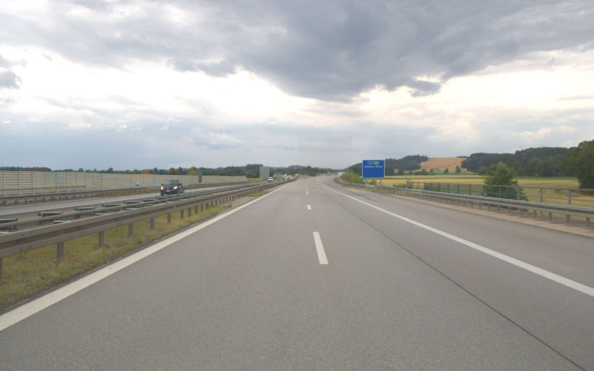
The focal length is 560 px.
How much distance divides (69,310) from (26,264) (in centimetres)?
359

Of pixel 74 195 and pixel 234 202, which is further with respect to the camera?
pixel 74 195

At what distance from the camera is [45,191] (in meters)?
43.3

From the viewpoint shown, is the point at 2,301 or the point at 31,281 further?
the point at 31,281

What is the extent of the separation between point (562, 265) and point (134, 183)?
63.1 metres

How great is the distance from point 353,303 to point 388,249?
551 centimetres

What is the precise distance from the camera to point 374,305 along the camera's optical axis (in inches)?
271

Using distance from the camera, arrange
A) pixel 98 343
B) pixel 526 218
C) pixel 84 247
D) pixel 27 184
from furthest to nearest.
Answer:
1. pixel 27 184
2. pixel 526 218
3. pixel 84 247
4. pixel 98 343

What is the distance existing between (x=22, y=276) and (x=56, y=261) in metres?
1.60

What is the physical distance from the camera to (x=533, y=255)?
458 inches

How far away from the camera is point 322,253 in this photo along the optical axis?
1156 centimetres

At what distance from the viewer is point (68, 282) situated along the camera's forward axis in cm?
819

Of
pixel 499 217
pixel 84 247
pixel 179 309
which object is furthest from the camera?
pixel 499 217

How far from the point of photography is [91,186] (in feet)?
173

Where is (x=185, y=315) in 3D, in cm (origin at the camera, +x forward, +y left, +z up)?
(628, 125, -139)

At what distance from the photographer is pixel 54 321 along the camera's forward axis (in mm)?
6024

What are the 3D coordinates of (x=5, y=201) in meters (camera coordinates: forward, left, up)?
(34.81, 18.05, -0.94)

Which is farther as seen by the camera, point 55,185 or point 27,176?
point 55,185

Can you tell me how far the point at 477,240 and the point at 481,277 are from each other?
227 inches

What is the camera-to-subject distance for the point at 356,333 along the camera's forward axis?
18.5ft

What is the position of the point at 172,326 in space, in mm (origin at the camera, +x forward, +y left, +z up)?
(5827, 1295, -1392)

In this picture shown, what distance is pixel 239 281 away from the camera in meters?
8.40

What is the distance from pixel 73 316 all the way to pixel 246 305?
1.93 m
